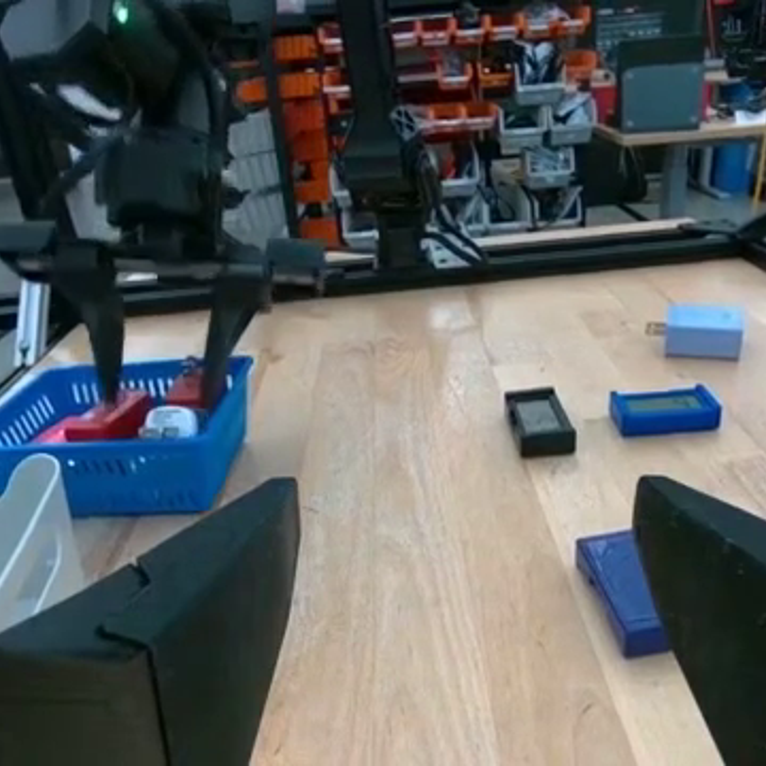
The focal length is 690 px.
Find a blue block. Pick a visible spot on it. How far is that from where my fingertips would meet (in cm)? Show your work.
Where the fingertips would meet: at (467, 500), depth ≈ 10.9 cm
Blue block: at (605, 552), depth ≈ 31.4 cm
Forward = object depth − fingertip depth = 31.4 − 10.9 = 20.5 cm
Right of the fingertips ≈ 8.3 cm
Down from the fingertips ≈ 5.9 cm
Total distance = √(forward² + right² + down²) = √(20.5² + 8.3² + 5.9²) = 22.9 cm
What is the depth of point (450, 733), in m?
0.26
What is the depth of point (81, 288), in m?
0.38
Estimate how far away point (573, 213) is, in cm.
230.8
